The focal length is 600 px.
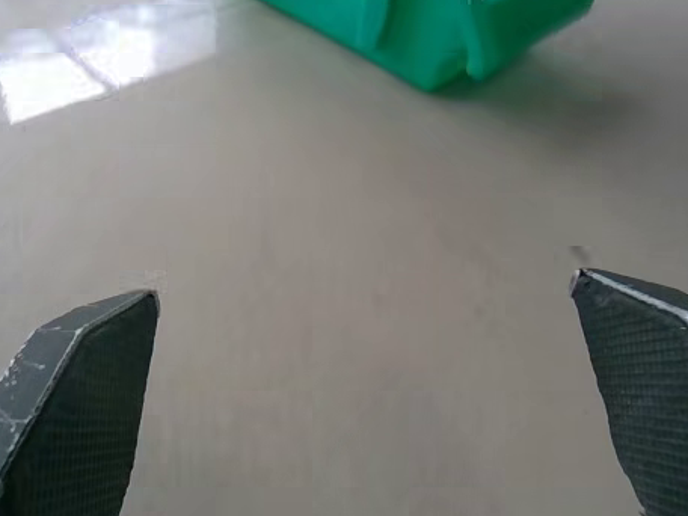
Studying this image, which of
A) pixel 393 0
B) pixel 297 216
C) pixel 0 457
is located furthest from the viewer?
pixel 393 0

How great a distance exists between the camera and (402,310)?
17.9cm

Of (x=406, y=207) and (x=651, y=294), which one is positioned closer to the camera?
(x=651, y=294)

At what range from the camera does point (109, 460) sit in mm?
77

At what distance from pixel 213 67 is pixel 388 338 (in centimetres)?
16.1

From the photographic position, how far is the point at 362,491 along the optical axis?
0.134 m

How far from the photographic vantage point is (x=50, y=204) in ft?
0.605

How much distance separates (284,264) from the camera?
18.5cm

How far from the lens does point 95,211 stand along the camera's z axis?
186 mm

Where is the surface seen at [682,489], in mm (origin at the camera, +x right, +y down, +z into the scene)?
(42, 29, 74)

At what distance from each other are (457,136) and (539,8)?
0.247 ft

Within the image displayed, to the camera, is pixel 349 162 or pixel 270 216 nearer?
pixel 270 216

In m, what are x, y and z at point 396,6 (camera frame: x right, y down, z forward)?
(0.022, -0.107, 0.256)

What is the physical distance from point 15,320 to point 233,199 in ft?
0.262

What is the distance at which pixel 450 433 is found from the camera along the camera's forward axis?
14.9 centimetres

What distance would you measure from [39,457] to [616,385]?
3.13 inches

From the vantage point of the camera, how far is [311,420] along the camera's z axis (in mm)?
146

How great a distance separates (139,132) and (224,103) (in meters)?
0.040

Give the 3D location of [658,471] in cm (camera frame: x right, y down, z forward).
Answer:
(4.2, 2.8, 8.0)

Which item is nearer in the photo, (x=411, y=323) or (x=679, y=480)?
(x=679, y=480)

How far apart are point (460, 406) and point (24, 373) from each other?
0.114 meters

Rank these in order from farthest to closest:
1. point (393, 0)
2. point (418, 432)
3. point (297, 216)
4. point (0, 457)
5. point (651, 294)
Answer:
1. point (393, 0)
2. point (297, 216)
3. point (418, 432)
4. point (651, 294)
5. point (0, 457)

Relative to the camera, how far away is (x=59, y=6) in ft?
0.935
